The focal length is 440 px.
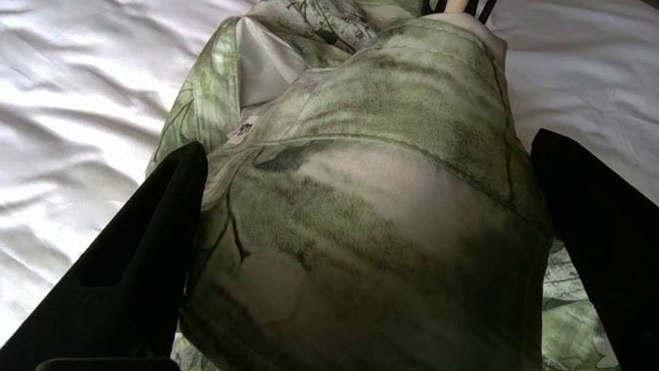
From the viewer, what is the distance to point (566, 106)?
400mm

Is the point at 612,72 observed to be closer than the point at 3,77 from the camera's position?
No

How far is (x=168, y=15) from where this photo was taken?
0.372 meters

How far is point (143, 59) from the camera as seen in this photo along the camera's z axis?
0.354 metres

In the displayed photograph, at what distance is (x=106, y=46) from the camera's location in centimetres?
35.3

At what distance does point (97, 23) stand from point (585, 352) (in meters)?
0.452

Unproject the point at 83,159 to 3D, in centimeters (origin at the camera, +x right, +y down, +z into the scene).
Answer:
(-18.2, -1.9, 32.2)

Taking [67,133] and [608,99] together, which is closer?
[67,133]

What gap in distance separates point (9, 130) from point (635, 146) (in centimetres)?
52.3

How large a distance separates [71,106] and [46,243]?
107mm

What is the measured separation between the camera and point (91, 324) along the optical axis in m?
0.065

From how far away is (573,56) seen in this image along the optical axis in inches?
16.42

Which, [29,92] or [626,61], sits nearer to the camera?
[29,92]

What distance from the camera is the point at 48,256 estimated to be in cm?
29.7

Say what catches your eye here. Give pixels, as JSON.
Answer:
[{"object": "shirt", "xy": [371, 204]}]

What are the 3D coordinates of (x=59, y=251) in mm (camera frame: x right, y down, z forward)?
(-184, 45, 300)

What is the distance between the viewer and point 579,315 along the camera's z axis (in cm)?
30.4

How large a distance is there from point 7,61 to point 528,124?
439mm
